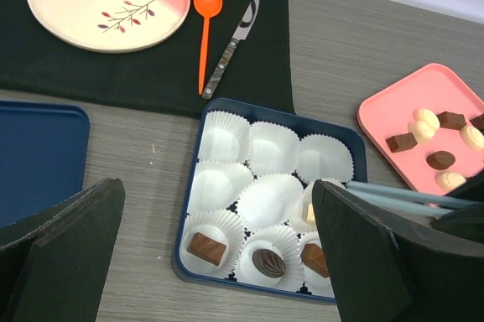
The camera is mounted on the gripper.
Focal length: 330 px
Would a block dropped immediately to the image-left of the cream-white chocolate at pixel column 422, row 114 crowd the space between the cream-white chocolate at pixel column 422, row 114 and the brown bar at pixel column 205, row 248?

Yes.

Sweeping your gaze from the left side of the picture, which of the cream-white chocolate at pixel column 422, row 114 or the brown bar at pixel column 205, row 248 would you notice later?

The cream-white chocolate.

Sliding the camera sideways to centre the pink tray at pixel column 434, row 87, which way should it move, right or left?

Right.

